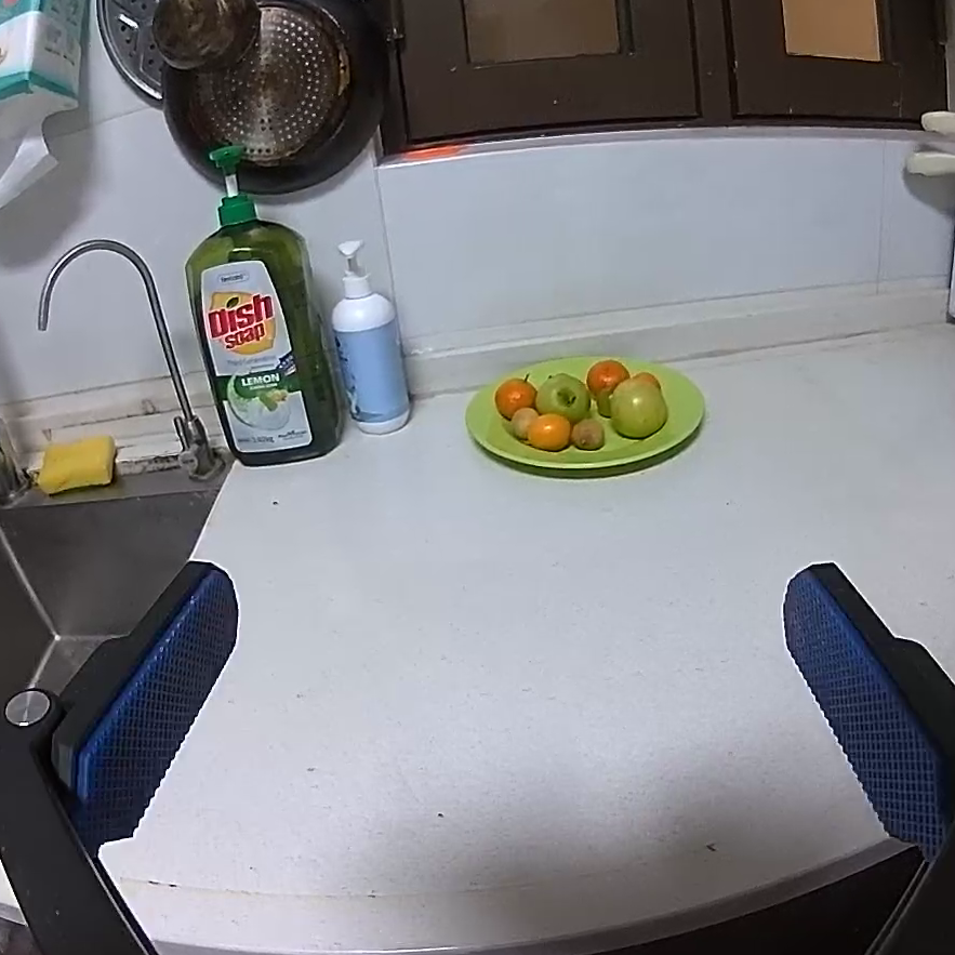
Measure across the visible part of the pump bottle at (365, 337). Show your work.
Real span ≈ 6.3 cm
Edges: (334, 343), (399, 332)
Span in pixels = √((399 − 334)² + (343 − 332)²) = 66 px
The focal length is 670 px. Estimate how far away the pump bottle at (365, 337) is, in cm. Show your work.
Distance from the camera = focal length × real span / span in pixels = 670 × 6.3 / 66 = 64.0 cm
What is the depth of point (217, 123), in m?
0.556
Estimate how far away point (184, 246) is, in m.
0.639
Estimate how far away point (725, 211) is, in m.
0.700
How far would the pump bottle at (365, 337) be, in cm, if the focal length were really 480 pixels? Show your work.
Distance from the camera = focal length × real span / span in pixels = 480 × 6.3 / 66 = 45.8 cm
